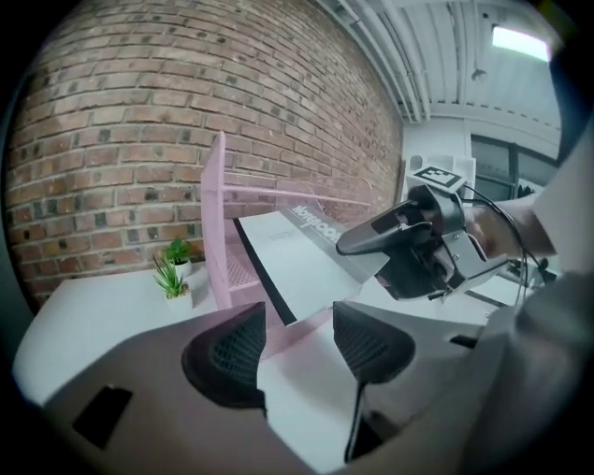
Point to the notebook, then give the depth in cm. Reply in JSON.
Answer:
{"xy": [297, 255], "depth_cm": 15.1}

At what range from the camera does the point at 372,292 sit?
37.7 cm

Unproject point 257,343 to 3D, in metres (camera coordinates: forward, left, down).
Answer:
(0.080, 0.026, 0.071)

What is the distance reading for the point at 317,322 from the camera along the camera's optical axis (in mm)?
262

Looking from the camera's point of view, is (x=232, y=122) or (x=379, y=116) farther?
(x=379, y=116)

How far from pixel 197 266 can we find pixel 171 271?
0.674 feet

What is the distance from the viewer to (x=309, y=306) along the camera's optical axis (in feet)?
0.354

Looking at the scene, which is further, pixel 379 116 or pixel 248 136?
pixel 379 116

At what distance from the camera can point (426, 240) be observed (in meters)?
0.120

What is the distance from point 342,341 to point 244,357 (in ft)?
0.201

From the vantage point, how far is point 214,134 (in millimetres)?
345

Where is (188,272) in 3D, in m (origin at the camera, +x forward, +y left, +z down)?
(0.331, 0.301, 0.099)

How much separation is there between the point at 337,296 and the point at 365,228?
0.259 ft

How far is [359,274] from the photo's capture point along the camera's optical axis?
0.419 ft

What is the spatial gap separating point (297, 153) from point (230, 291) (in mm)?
628

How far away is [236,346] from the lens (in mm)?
59

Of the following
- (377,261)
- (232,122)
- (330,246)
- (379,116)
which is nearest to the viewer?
(377,261)

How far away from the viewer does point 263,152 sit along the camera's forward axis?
47.3cm
